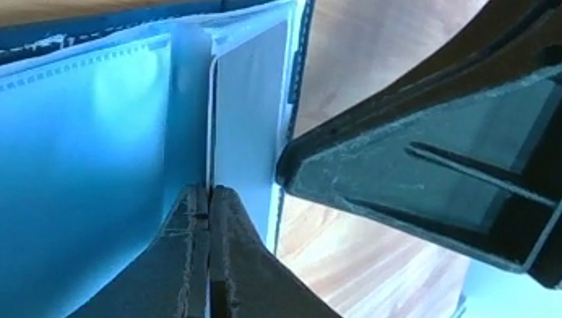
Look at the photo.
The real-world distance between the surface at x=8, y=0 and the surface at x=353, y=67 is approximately 6.7 in.
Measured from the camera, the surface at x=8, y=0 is 4.3 in away.
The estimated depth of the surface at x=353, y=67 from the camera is 10.4 in.
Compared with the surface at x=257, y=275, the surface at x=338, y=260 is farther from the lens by 8.8 in.
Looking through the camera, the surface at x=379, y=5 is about 10.8 in away.
